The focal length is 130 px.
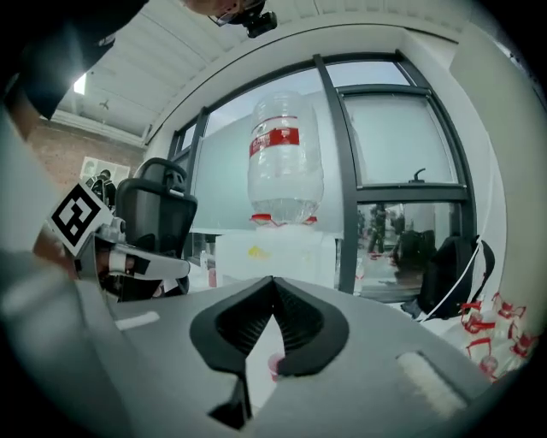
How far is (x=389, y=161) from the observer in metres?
0.610

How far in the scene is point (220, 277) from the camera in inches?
11.94

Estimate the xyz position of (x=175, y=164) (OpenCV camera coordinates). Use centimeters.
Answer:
(-49.8, -26.6, 54.4)

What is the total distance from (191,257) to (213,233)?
0.515 m

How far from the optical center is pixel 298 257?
0.746 ft

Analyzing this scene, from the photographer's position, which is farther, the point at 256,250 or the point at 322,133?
the point at 322,133

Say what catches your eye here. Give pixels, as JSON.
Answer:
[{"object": "cup", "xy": [275, 366]}]

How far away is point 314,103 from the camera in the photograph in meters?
0.817

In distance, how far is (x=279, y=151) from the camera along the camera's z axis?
0.996 ft

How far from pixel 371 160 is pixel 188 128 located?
254.4 cm

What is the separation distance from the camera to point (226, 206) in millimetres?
1144

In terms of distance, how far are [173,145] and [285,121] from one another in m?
2.492

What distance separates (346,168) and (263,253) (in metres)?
0.718

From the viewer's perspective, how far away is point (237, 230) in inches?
42.43

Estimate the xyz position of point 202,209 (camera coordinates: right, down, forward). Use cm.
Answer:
(-75.5, -8.2, 129.2)

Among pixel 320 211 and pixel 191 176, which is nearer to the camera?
pixel 320 211

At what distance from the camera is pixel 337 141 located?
71.1 cm

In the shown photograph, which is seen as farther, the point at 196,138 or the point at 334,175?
the point at 196,138
